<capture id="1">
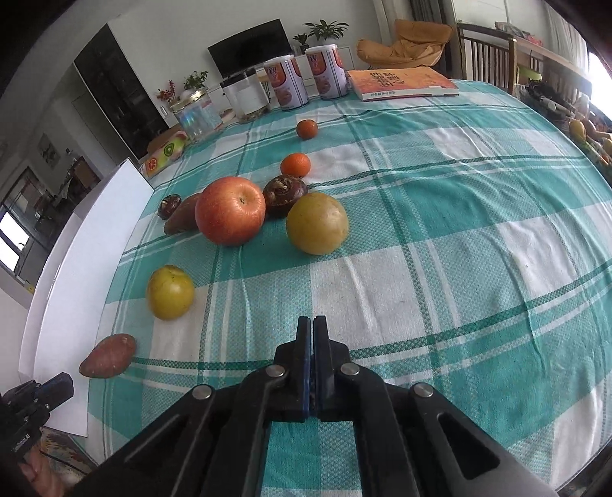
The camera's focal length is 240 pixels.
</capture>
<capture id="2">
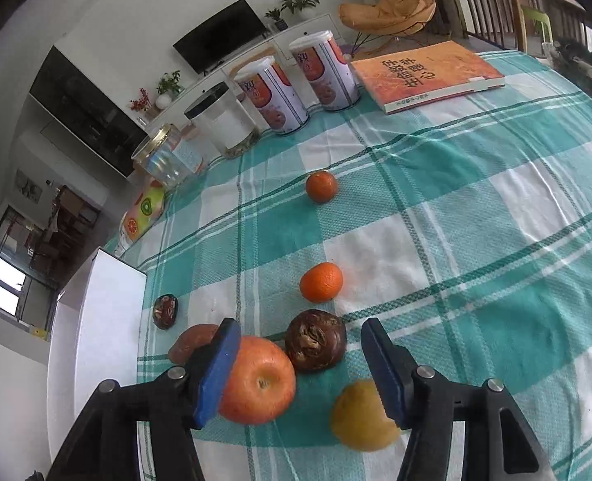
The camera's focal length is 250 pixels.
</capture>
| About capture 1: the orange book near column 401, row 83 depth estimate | 326 millimeters. |
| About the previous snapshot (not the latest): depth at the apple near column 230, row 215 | 186 millimeters. |
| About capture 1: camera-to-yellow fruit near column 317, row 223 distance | 166 millimeters. |
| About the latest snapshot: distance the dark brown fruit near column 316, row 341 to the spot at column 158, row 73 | 3070 millimeters. |
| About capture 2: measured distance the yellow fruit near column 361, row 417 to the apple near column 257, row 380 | 68 millimeters. |
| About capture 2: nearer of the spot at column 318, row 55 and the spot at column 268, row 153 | The spot at column 318, row 55. |
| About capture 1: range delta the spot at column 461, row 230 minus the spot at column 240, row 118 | -272 millimeters. |
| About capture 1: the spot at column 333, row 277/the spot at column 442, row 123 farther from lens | The spot at column 442, row 123. |
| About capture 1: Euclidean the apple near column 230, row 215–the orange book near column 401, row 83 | 412 millimeters. |
